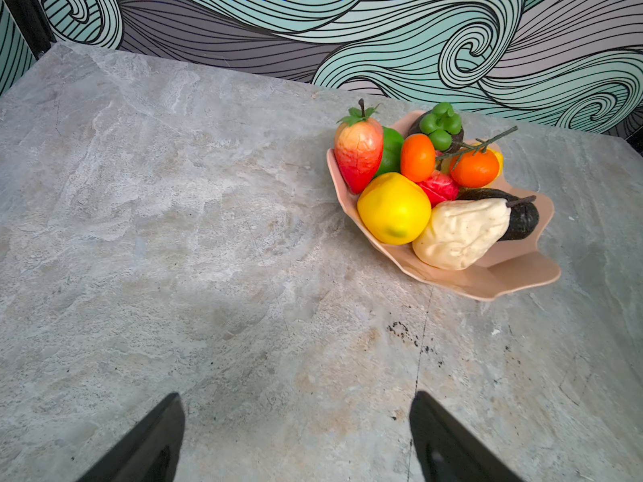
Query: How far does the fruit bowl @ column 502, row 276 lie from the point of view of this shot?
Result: 11.3 inches.
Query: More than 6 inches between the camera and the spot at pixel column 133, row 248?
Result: Yes.
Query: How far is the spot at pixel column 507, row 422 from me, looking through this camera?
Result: 9.7 inches.
